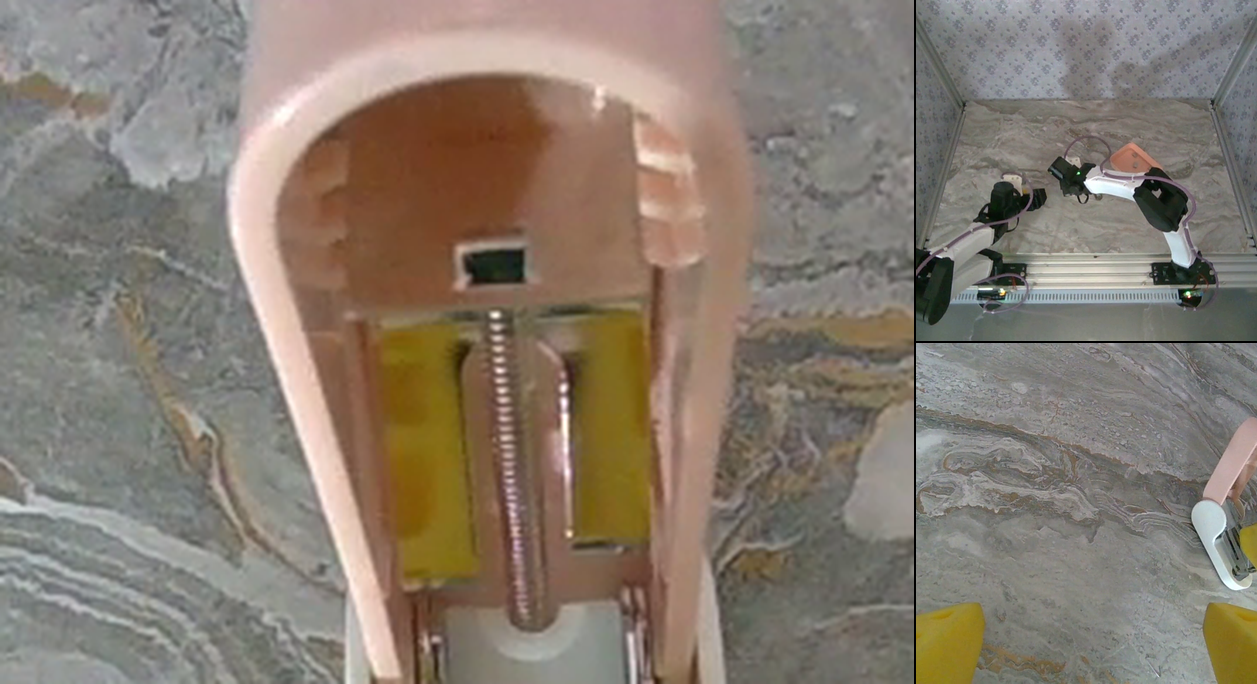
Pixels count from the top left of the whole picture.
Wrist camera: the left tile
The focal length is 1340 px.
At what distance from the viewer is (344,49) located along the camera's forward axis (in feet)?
0.180

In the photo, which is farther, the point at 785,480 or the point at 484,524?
the point at 785,480

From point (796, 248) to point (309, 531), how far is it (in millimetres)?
51

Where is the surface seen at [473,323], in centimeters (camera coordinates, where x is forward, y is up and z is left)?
(7.5, 0.1, -0.1)

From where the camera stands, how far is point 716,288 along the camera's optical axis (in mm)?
66

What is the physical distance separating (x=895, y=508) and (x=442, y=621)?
47mm

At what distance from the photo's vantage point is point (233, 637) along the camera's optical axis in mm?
121

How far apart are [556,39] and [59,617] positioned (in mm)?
88

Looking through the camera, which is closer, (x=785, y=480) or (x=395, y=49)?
(x=395, y=49)

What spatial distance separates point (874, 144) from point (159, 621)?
7.8 centimetres

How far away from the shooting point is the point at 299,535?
0.398 ft

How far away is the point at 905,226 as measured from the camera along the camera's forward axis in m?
0.119

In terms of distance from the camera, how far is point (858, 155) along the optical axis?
0.121 meters

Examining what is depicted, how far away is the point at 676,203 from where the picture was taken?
0.063 metres

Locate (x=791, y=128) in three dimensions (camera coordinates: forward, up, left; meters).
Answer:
(0.122, 0.019, -0.030)

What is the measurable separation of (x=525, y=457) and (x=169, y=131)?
0.063 m

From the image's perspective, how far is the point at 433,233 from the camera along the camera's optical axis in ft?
0.230

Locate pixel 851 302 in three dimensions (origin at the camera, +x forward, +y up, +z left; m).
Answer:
(0.119, 0.003, -0.035)

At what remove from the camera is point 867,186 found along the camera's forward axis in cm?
12.0

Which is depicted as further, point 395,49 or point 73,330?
point 73,330

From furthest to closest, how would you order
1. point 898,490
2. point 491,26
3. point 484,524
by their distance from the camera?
point 898,490 > point 484,524 > point 491,26

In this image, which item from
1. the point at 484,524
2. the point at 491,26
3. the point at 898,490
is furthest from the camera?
the point at 898,490
